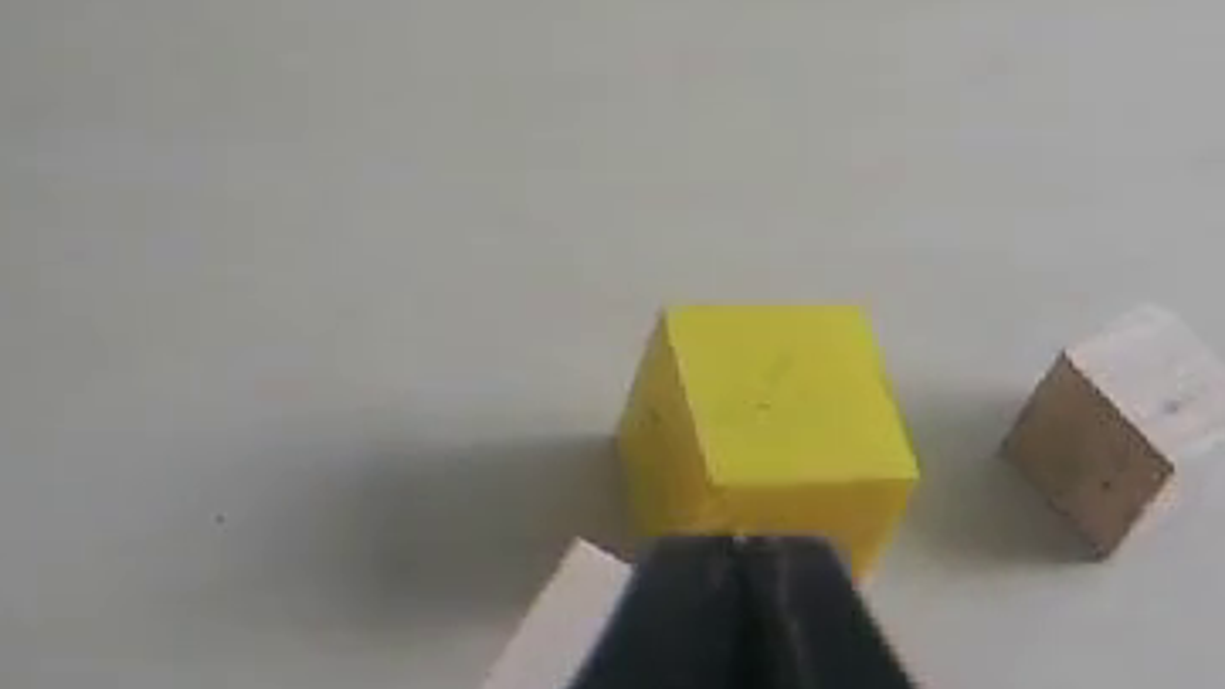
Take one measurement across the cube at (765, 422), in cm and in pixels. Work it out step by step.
True size: about 8.2 cm
Edges: (632, 397), (912, 450)
Apparent size = sqrt((912 - 632)^2 + (450 - 397)^2) = 285 px
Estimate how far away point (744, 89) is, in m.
0.632
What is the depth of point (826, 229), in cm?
59.0
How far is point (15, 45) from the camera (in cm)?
54.5
